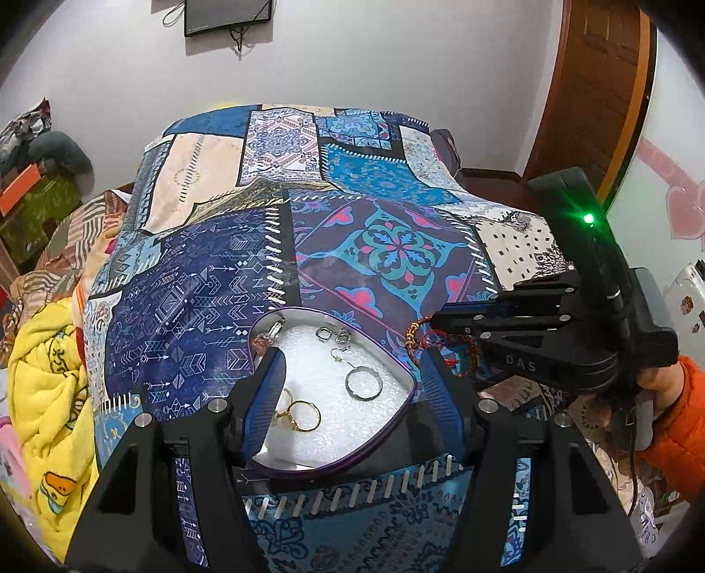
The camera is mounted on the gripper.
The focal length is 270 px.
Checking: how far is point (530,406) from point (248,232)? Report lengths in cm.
My estimate is 27.8 cm.
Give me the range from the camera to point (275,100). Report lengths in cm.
About 108.1 cm from the camera.
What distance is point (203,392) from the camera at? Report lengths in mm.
About 149 mm from the camera.
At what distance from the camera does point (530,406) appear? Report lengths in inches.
Somewhere near 6.3 in.
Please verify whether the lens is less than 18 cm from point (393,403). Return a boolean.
True
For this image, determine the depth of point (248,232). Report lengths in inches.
Roughly 9.0 in from the viewpoint.
